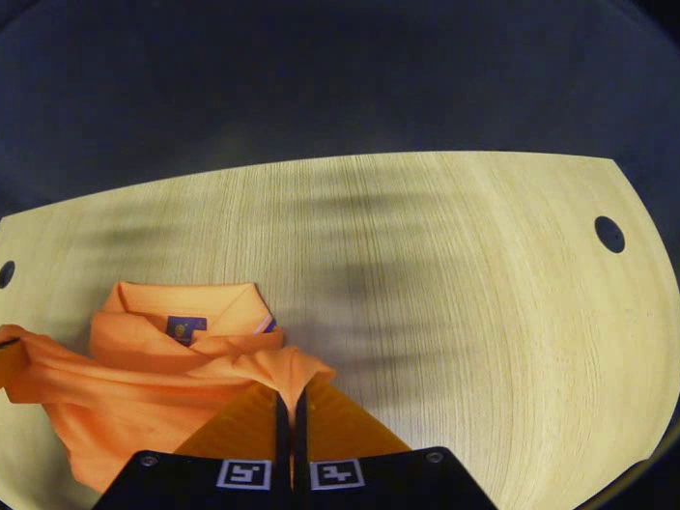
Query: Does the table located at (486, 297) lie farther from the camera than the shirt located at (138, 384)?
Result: yes
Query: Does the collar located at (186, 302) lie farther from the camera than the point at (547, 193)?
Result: no
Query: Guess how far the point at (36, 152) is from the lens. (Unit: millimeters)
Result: 217 mm
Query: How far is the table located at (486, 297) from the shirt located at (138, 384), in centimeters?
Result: 28.1 cm
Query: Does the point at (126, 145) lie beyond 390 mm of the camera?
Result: no
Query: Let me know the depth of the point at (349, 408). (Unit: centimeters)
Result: 11.0 cm
